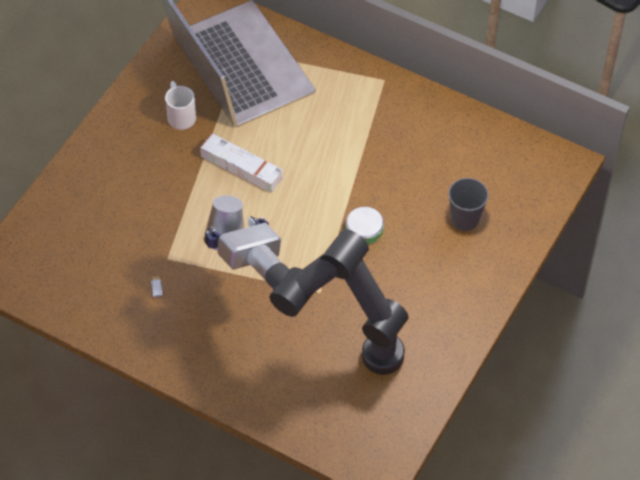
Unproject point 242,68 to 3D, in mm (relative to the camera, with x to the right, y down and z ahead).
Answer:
(-185, -409, 4407)

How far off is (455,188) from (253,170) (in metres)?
0.463

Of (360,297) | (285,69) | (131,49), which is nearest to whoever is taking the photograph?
(360,297)

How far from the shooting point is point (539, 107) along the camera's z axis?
4365 mm

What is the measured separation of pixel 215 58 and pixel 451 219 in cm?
71.5

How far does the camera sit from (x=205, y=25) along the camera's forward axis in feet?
14.699

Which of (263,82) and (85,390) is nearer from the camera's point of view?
(263,82)

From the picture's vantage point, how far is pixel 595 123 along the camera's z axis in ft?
14.115

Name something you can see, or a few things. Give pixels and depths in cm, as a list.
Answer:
- laptop (241, 61): 441.8 cm
- mug (180, 107): 435.2 cm

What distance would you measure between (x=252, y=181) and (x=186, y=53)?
40.2cm

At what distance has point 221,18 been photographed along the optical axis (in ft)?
14.740

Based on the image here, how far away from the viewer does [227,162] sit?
4.228 metres

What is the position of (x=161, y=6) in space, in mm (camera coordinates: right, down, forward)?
(-467, -687, 5440)

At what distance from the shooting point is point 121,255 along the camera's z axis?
4.124m

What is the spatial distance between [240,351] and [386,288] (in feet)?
1.172

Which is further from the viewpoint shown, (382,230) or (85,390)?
(85,390)

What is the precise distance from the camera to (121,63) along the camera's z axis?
532.0cm

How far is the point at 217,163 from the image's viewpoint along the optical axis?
4.257m
